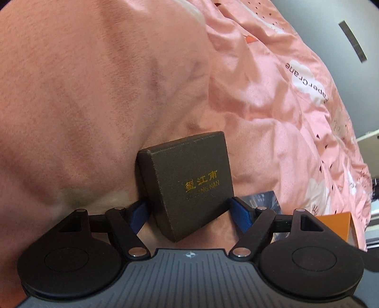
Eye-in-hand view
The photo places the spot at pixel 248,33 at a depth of 27cm.
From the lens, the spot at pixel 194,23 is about 10cm away.
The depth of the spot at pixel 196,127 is 15cm.
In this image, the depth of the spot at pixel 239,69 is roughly 19cm.
